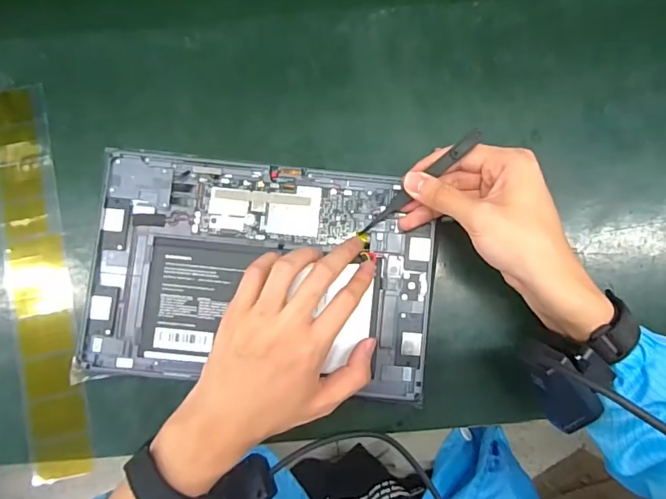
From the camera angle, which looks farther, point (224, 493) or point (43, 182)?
point (43, 182)

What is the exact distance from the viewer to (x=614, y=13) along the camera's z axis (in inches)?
15.19

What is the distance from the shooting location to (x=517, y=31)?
15.56 inches

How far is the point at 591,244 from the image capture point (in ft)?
1.231

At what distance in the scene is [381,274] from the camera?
0.363 meters

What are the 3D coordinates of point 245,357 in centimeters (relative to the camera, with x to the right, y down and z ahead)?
(-5.7, 7.1, 31.5)

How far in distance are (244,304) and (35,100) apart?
0.270 metres

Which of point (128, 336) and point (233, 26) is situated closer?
point (128, 336)

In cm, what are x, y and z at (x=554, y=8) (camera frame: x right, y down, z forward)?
(19.0, -20.7, 39.2)

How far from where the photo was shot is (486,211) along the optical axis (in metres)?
0.298

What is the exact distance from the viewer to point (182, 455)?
1.029ft

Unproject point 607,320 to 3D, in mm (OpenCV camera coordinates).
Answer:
(179, 47, 295)

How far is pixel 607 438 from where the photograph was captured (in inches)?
12.44

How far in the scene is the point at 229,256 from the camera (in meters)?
0.371

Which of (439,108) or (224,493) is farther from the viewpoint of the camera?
(439,108)

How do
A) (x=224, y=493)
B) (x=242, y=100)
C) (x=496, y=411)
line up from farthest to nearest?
1. (x=242, y=100)
2. (x=496, y=411)
3. (x=224, y=493)

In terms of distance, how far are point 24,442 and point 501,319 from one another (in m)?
0.397

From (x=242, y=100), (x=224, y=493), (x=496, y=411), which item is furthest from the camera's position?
(x=242, y=100)

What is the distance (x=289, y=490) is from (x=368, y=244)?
290 millimetres

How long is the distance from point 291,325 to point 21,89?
1.054ft

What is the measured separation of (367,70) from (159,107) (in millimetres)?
179

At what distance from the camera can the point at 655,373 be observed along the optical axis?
0.289m

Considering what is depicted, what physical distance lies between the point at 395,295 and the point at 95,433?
0.262m
